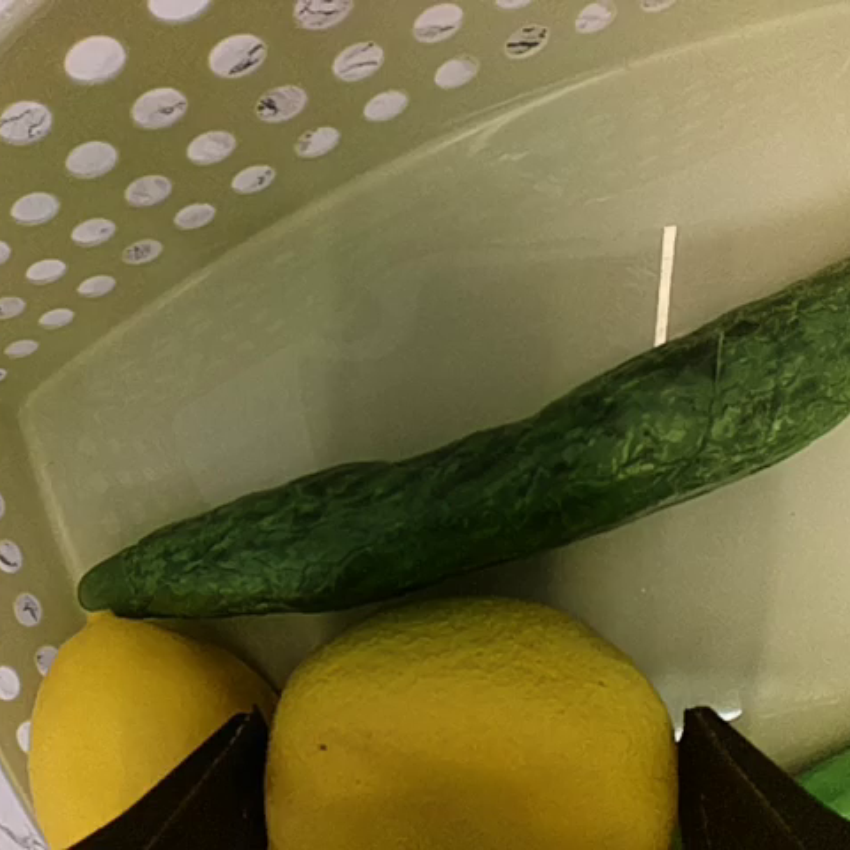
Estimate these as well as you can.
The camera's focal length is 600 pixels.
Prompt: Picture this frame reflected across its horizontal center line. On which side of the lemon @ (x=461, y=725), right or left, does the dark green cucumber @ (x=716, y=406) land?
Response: Right.

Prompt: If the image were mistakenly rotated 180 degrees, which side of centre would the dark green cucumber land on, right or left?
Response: Left.

